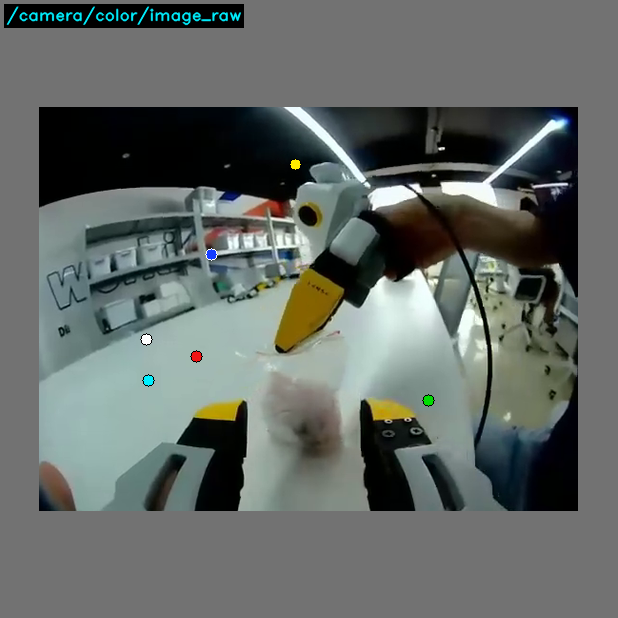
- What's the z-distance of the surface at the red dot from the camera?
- 37.9 cm.
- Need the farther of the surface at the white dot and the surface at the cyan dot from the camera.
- The surface at the white dot.
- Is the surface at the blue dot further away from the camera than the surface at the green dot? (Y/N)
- Y.
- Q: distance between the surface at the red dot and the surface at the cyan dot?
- 12.5 cm.
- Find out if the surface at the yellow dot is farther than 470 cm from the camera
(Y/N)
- N.
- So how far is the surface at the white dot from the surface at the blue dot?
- 199.3 cm.
